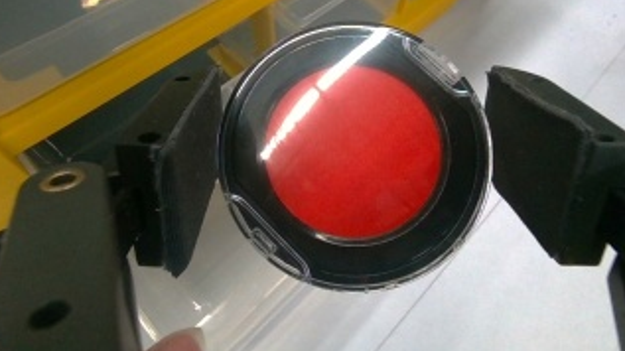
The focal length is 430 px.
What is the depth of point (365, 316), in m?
0.230
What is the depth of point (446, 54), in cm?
33.3
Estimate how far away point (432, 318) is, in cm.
23.2
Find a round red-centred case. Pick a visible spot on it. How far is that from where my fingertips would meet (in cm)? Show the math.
Where the fingertips would meet: at (344, 115), depth ≈ 10.8 cm
Round red-centred case: at (355, 144), depth ≈ 8.8 cm
Forward = object depth - fingertip depth = 8.8 - 10.8 = -2.0 cm
Right of the fingertips ≈ 0.2 cm
Down from the fingertips ≈ 0.7 cm
Total distance = √(forward² + right² + down²) = √((-2.0)² + 0.2² + 0.7²) = 2.1 cm
